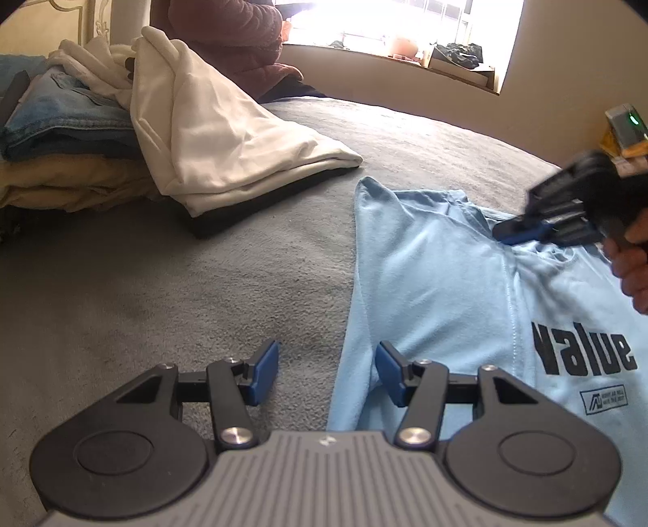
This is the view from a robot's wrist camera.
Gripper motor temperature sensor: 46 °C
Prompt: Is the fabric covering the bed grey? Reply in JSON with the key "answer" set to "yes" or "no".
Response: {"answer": "yes"}

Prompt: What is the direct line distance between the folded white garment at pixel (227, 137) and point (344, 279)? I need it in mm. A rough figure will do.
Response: 177

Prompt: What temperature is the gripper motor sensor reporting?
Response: The gripper motor temperature sensor reports 46 °C.

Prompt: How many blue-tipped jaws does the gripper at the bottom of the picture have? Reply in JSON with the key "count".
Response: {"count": 2}

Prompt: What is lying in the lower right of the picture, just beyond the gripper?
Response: It is a light blue garment with dark lettering printed on it.

